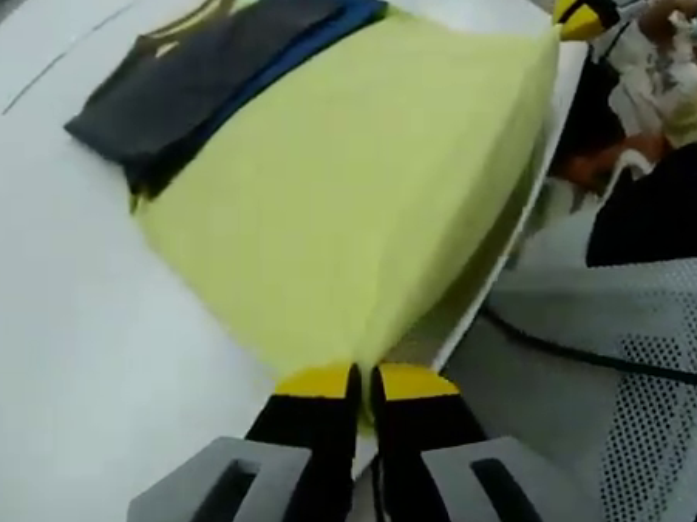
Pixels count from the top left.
As seen in the photo, which lies farther from the camera: point (263, 382) or point (138, 64)? point (138, 64)
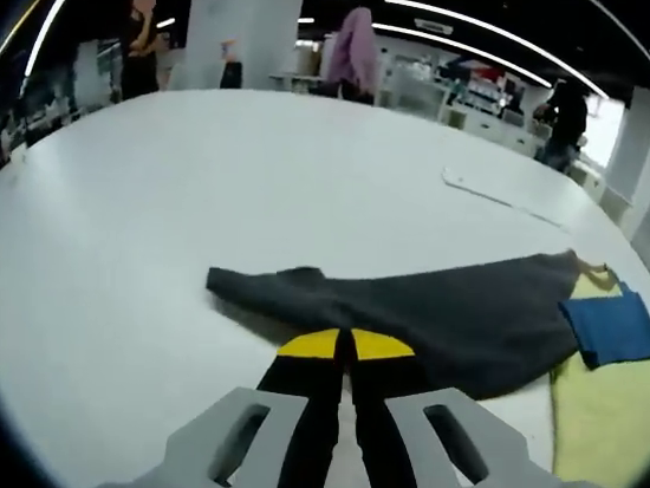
As seen in the photo, which lies farther from the camera: point (190, 70) or point (427, 114)? point (427, 114)
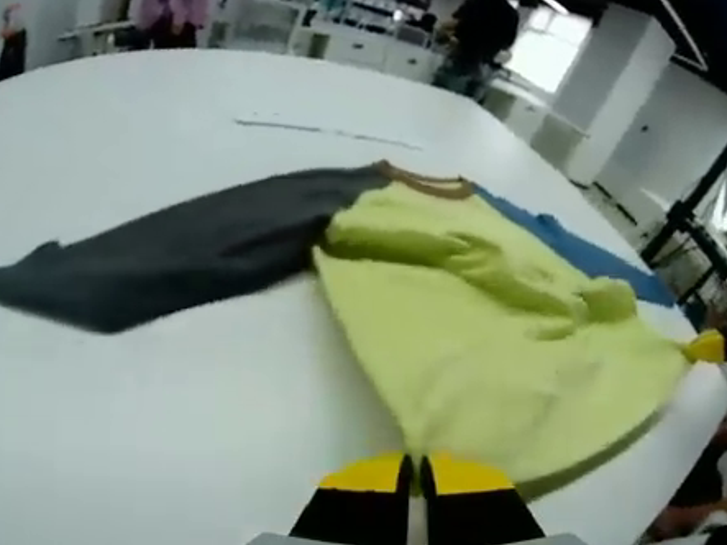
As seen in the photo, which lies farther from the camera: point (639, 160) or point (629, 424)? point (639, 160)
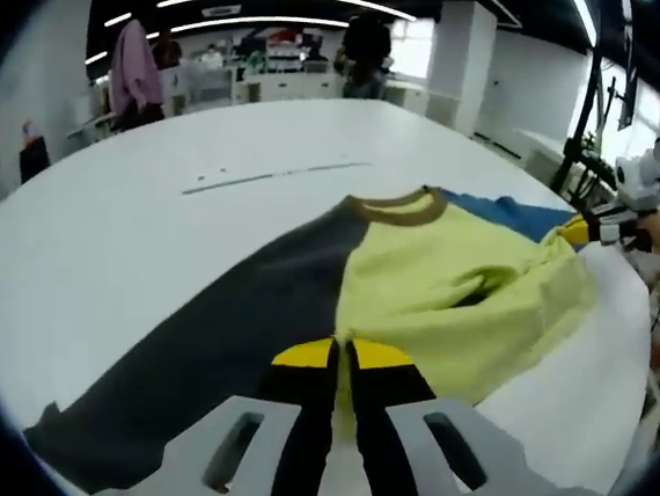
As seen in the photo, which lies farther from the camera: point (293, 296) or point (140, 174)? point (140, 174)
